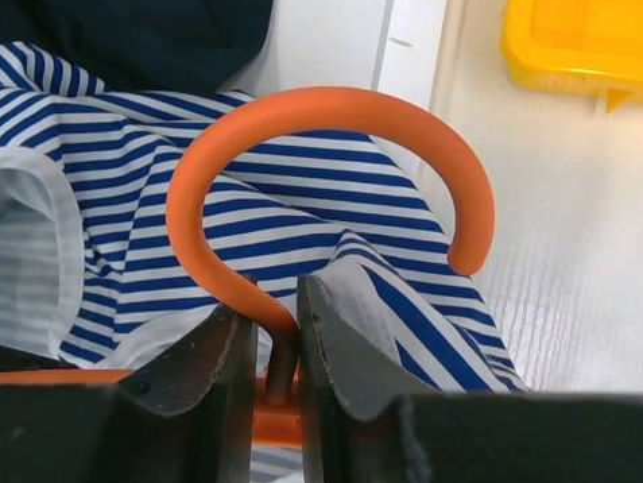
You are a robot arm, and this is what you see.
| depth at the surface at x=603, y=88 | 26.9 centimetres. |
| the surface at x=248, y=0 distance to camera | 31.0 centimetres. |
| further back: the surface at x=382, y=356 or the surface at x=217, y=112 | The surface at x=217, y=112. |
| lens-to-surface at x=232, y=239 distance | 21.8 centimetres. |
